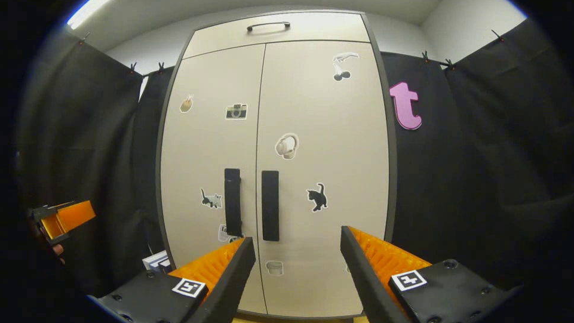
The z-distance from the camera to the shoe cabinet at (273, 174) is 32.4 cm.
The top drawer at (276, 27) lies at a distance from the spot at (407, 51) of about 110.3 cm.
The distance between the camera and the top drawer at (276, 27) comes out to 38.3 cm.
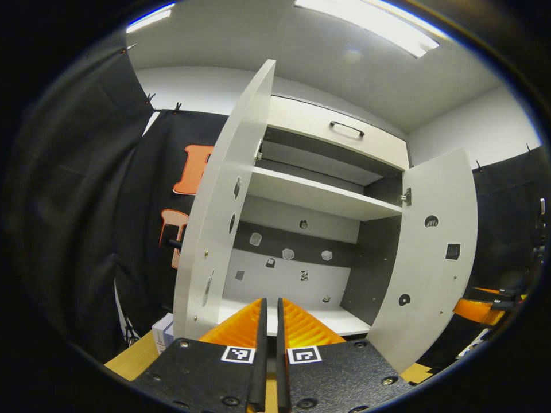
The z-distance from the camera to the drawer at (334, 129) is 47.8 cm.
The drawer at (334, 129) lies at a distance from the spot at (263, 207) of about 39.7 cm.
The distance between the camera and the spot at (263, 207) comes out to 67.6 cm.
